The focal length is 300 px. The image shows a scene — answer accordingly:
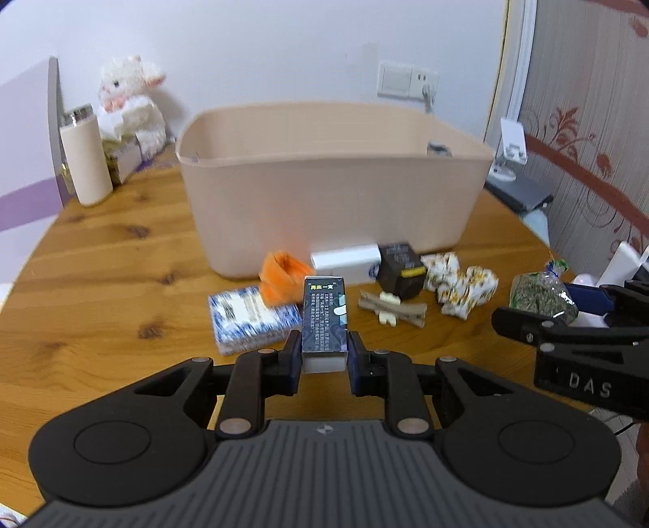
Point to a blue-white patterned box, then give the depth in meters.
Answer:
[248, 319], 0.209 meters

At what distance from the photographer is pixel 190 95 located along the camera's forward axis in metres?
0.56

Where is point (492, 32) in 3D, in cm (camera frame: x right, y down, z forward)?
(48.5, -67.1, 58.2)

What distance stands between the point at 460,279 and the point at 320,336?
161 mm

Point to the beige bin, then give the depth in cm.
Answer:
[333, 195], 22.0 cm

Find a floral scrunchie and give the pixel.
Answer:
[463,286]

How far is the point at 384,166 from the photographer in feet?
0.70

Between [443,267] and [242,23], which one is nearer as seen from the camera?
[443,267]

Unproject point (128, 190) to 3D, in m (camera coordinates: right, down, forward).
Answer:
(-0.321, -0.120, 0.408)

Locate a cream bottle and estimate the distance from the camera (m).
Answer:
(85, 163), 0.329 m

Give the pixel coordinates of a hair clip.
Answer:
[392, 311]

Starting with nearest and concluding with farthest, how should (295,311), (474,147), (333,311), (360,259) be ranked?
1. (333,311)
2. (295,311)
3. (360,259)
4. (474,147)

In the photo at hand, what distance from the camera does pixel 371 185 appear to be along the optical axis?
22.2 centimetres

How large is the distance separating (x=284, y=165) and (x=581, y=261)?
82.6 cm

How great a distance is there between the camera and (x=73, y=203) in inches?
14.92

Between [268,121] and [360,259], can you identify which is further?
[268,121]

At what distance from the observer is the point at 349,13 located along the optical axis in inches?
20.33

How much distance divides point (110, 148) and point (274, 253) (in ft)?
1.35

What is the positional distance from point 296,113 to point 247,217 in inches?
8.51

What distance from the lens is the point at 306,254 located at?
25.5 cm

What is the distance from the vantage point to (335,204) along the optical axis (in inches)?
8.91

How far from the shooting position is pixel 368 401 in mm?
190

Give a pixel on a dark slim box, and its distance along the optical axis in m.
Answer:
(325, 321), 0.151 m
